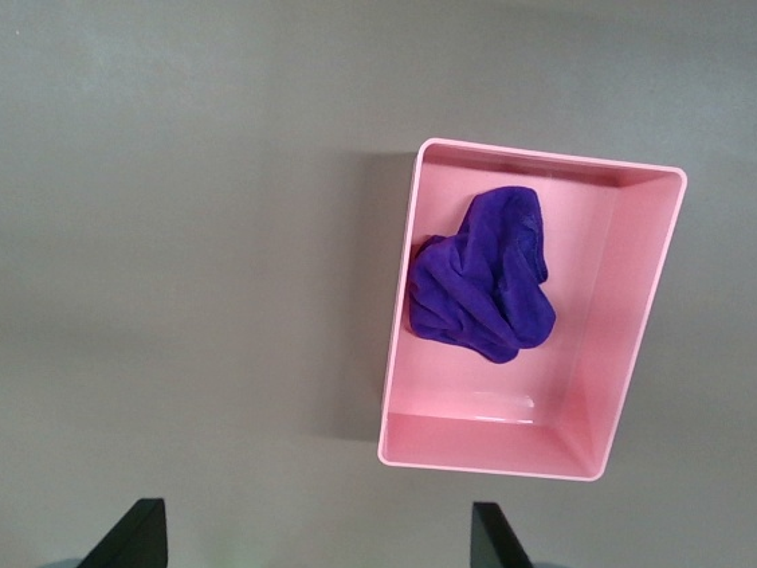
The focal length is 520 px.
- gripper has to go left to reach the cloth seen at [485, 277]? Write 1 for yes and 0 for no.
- 0
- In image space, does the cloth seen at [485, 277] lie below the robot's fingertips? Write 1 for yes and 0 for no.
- 0
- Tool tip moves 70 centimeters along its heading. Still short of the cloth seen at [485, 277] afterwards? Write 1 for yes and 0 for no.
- 0
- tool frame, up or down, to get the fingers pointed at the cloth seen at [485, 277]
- up
